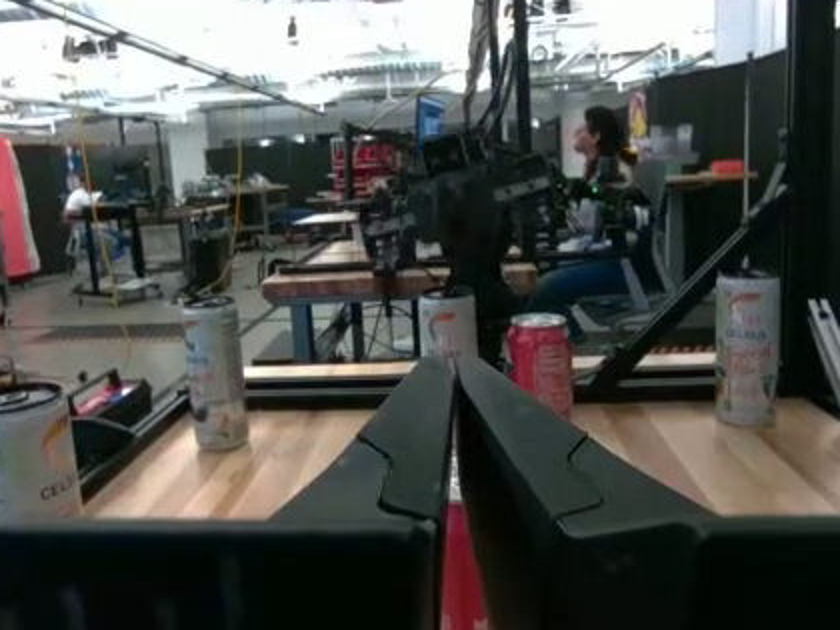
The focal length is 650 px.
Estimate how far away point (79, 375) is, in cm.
372.8
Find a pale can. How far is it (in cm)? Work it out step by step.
Location: (745, 289)
Edges: (747, 271), (747, 425)
Size in pixels = 425 − 271 = 154 px
Physical size ≈ 15.7 cm
Depth = focal length × physical size ÷ size in pixels = 650 × 15.7 ÷ 154 = 66.3 cm
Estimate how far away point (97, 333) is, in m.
4.754
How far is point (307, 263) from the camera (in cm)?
209.6
